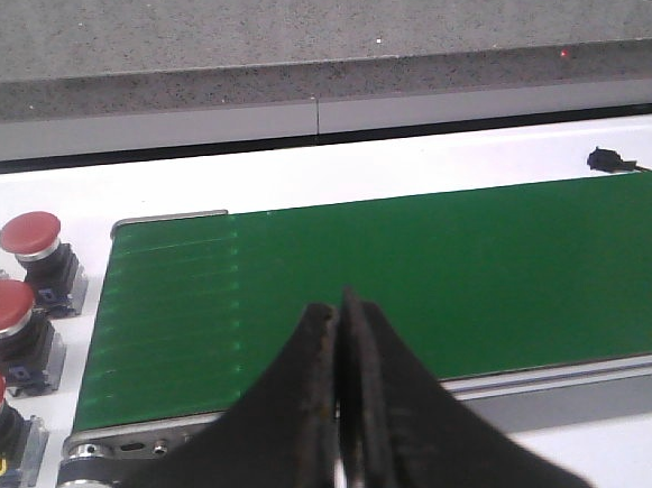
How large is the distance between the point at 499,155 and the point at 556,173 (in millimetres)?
56

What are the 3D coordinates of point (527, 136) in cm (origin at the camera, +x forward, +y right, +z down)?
(57.3, 21.2, -11.3)

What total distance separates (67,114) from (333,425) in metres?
0.505

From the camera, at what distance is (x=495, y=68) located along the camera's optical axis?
52.3cm

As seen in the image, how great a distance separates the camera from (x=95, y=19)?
55.8 centimetres

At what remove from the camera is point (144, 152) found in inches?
21.88

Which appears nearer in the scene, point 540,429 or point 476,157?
point 540,429

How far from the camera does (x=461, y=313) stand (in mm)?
329

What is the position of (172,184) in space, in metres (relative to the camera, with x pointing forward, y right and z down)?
(0.525, -0.145, -0.056)

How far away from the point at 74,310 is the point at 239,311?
15.6 cm

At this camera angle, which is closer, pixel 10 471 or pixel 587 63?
pixel 10 471

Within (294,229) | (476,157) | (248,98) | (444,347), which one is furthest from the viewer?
(476,157)

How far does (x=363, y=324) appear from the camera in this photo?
3.94 inches

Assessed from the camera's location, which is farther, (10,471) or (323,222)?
(323,222)

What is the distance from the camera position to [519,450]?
0.063m

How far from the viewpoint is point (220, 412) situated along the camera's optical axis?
289 millimetres

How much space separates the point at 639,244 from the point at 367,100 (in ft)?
0.924

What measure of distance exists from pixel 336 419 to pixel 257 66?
443 mm

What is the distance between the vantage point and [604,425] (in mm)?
350

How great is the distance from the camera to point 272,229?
38.3 cm

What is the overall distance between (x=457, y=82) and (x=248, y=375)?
0.363 m

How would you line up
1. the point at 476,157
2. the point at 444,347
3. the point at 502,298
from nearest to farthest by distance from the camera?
the point at 444,347 < the point at 502,298 < the point at 476,157

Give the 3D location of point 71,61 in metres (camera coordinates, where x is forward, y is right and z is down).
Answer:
(0.497, -0.228, -0.164)
